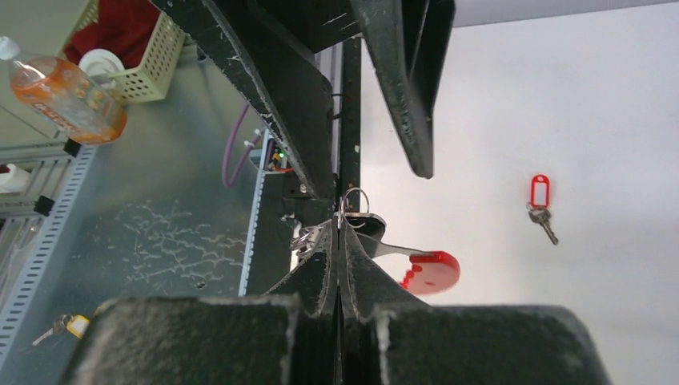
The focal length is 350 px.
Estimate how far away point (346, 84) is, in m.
0.625
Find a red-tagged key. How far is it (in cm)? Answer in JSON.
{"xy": [432, 276], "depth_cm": 17.7}
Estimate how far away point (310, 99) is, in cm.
15.5
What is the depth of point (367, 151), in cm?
55.0
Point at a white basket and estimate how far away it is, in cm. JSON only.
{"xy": [142, 82], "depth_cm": 62.8}
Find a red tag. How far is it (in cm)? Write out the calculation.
Pixel: (540, 180)
Edges: (539, 206), (541, 174)
Apparent span = √((541 − 539)² + (206 − 174)²) = 32 px
Real span ≈ 4.4 cm
Depth = focal length × real span / apparent span = 350 × 4.4 / 32 = 48.1 cm
